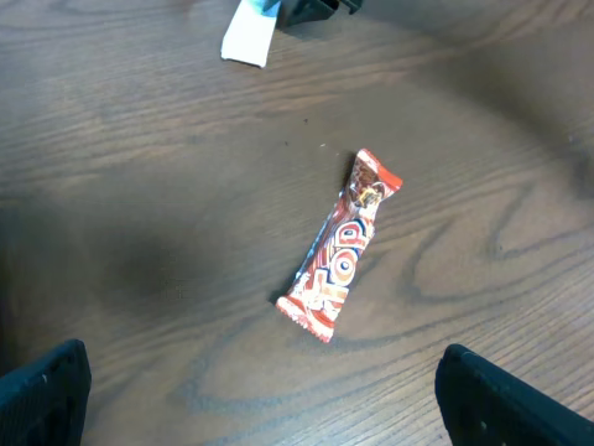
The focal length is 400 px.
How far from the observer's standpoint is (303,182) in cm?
40.0

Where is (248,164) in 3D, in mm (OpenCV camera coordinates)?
(-49, -58, 398)

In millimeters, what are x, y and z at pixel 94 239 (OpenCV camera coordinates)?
(-177, 15, 337)

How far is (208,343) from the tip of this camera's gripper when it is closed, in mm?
240

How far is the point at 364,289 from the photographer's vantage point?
364mm

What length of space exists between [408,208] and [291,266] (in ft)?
0.450

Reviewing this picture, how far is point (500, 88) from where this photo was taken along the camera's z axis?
1.676ft

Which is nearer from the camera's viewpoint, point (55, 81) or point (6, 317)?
point (6, 317)

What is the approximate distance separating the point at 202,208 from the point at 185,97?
136mm

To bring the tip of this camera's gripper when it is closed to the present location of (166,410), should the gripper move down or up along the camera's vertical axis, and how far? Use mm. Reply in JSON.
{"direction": "down", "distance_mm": 106}

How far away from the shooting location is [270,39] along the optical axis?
48.0 centimetres

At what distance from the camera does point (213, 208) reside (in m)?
0.370

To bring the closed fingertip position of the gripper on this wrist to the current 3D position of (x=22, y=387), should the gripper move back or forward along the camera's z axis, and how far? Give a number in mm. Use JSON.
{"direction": "back", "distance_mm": 28}

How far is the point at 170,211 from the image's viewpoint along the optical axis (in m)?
0.361

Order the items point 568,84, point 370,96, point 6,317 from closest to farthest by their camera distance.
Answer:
point 6,317 < point 370,96 < point 568,84

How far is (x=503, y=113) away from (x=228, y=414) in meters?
0.446

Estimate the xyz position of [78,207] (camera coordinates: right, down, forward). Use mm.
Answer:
(-197, -14, 347)

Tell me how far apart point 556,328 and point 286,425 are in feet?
0.864

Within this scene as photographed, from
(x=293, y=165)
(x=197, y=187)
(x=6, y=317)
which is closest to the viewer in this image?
(x=6, y=317)

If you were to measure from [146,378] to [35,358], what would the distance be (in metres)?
0.086

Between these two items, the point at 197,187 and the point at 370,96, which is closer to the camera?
the point at 197,187

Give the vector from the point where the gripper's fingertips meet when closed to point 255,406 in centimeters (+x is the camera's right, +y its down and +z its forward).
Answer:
(-2.4, 10.7, 21.0)

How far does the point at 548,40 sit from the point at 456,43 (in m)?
0.142

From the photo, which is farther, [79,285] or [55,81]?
[55,81]

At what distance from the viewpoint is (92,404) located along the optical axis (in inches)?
11.17

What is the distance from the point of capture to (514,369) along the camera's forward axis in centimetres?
35.9

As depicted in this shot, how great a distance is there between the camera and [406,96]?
1.564 feet
